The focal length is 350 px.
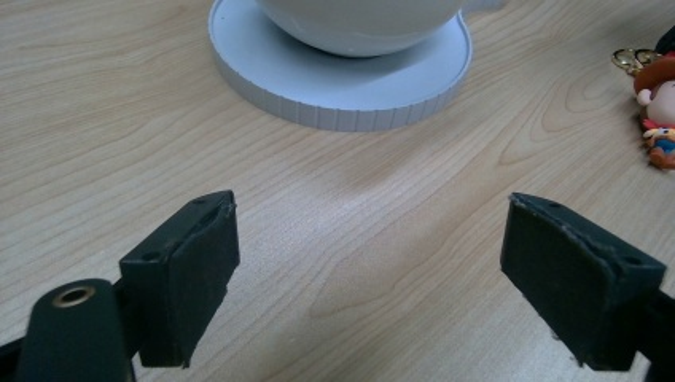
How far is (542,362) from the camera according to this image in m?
0.134

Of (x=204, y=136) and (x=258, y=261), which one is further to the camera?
(x=204, y=136)

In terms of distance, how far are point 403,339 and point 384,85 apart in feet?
0.442

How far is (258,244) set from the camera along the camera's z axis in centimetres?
15.1

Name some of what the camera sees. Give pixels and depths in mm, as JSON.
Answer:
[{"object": "figurine", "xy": [656, 112], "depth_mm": 208}]

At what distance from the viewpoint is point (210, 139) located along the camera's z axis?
0.181 metres

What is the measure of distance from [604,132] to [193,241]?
0.799 feet

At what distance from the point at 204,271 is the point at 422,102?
0.157m

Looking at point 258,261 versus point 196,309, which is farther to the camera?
point 258,261

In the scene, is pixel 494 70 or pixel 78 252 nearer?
pixel 78 252

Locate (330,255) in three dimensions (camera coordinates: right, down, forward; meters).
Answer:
(-0.003, 0.028, 0.151)

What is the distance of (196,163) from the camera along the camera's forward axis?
0.172m

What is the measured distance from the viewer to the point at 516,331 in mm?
139

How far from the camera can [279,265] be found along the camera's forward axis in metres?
0.147

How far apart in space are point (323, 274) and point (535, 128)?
15.8 cm

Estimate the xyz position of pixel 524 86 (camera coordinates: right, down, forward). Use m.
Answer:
(0.125, -0.070, 0.229)

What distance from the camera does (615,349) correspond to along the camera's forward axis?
6.5cm

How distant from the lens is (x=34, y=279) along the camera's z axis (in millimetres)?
134
